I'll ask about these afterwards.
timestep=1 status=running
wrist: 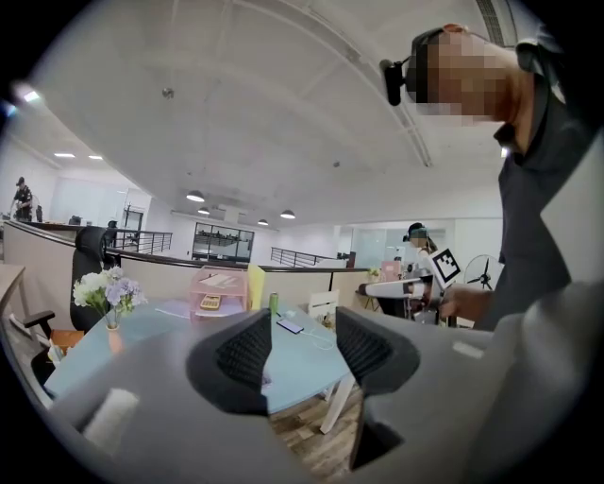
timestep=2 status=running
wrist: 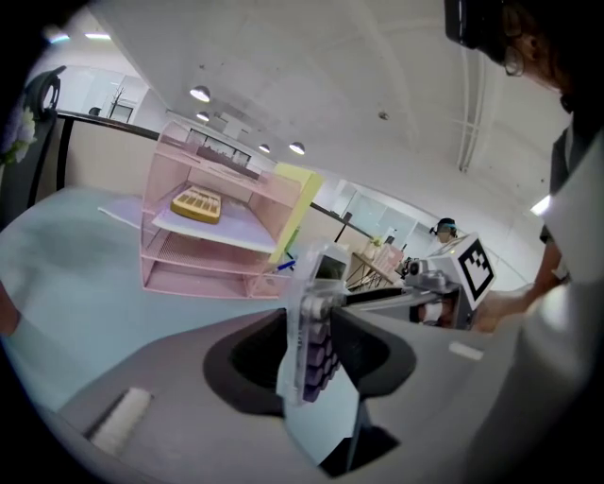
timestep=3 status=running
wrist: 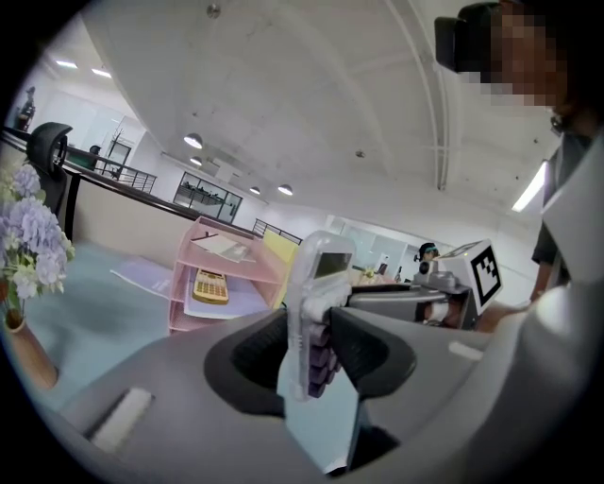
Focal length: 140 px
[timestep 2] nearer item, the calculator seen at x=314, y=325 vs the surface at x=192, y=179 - the calculator seen at x=314, y=325
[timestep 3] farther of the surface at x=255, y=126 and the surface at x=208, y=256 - the surface at x=255, y=126
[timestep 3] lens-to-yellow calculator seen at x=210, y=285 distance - 0.27 metres
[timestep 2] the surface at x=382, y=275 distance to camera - 1.49 metres
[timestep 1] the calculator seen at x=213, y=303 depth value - 0.50 metres
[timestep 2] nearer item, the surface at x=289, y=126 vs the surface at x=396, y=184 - the surface at x=396, y=184
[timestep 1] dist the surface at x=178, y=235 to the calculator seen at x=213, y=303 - 7.07 metres
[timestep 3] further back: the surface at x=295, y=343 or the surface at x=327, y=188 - the surface at x=327, y=188
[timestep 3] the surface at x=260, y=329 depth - 0.08 metres
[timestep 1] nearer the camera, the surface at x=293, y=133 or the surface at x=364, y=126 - the surface at x=364, y=126
